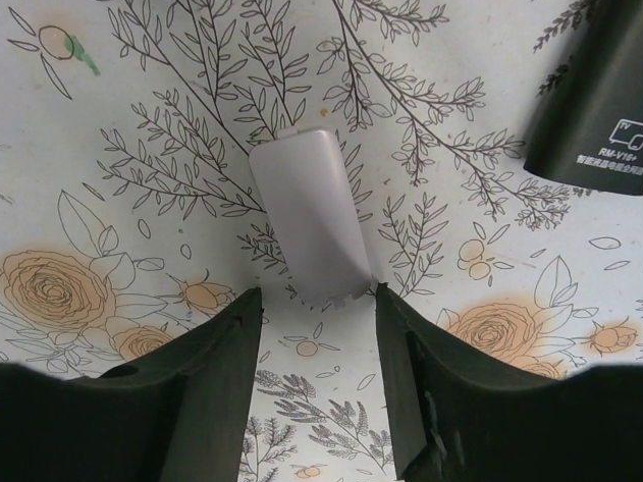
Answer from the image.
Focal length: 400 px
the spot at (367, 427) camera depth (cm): 20
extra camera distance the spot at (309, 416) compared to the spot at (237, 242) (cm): 6
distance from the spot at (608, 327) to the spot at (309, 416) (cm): 14
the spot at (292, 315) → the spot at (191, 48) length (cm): 10
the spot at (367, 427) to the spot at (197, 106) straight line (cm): 17
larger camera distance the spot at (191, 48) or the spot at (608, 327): spot at (608, 327)
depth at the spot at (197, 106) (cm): 11
